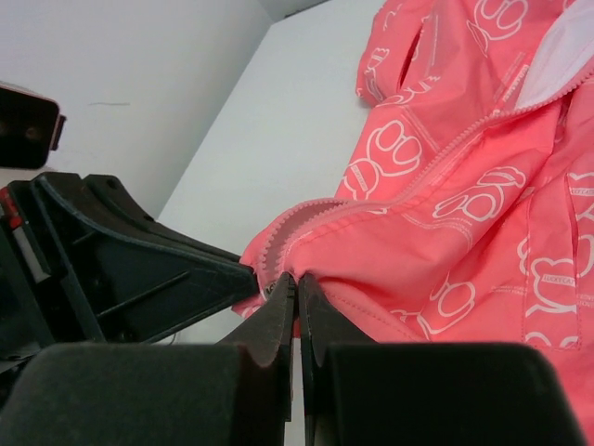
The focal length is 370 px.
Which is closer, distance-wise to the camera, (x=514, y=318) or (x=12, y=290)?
(x=12, y=290)

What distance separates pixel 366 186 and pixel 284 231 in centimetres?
11.8

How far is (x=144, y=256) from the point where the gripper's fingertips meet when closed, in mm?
87

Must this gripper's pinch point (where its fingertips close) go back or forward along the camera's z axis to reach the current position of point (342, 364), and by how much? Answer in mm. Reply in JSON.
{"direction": "back", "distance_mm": 114}

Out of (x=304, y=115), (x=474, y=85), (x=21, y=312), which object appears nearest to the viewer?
(x=21, y=312)

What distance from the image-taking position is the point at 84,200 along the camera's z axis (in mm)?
185

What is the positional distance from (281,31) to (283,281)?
2.538 feet

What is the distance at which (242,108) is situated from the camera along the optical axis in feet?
2.316

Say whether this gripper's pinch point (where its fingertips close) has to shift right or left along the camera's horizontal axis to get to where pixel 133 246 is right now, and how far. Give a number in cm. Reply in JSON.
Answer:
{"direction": "left", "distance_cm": 8.3}

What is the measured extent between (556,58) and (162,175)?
2.319ft

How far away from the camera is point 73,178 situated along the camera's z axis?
0.194 m

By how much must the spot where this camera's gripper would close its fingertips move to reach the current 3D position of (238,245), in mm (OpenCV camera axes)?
(-85, 5, 352)

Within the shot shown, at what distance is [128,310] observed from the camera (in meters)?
0.186

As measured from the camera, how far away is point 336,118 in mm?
501

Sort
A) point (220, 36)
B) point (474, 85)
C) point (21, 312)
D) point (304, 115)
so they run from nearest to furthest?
point (21, 312)
point (474, 85)
point (304, 115)
point (220, 36)

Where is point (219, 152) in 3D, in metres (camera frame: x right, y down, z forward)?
(-0.152, -0.134, 0.674)

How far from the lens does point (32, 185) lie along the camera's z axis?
0.580ft

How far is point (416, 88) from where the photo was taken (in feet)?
1.003

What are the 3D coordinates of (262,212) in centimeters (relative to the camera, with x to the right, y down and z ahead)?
(-5.4, -1.8, 50.5)

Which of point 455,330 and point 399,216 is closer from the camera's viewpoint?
point 399,216

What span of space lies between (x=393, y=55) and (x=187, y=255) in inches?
12.63

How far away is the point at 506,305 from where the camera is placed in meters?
0.245

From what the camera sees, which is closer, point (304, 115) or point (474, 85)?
point (474, 85)

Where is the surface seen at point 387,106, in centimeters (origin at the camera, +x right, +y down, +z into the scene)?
(6.7, -9.3, 28.3)

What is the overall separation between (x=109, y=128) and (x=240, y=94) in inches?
10.33

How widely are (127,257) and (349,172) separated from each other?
162 millimetres

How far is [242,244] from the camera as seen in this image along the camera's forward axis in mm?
494
